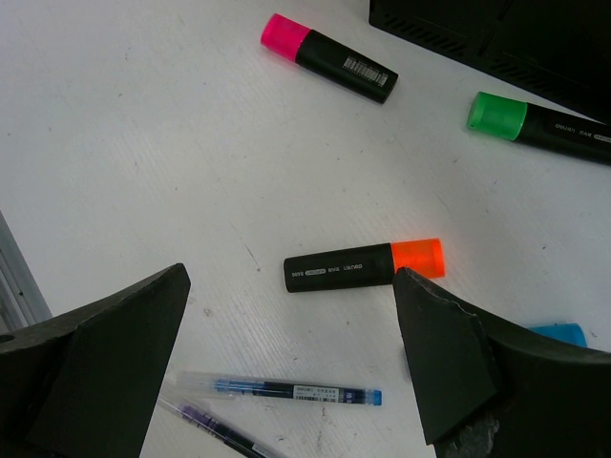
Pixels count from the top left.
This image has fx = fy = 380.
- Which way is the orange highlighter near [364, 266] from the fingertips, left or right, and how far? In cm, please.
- 4.4cm to the right
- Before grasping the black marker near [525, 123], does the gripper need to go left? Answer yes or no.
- No
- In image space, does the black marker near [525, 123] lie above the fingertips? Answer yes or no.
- Yes
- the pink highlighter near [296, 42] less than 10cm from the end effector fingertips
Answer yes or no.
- No
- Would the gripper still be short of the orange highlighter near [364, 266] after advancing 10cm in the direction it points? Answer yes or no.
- No
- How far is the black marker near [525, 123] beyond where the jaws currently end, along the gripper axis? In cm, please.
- 12.9cm
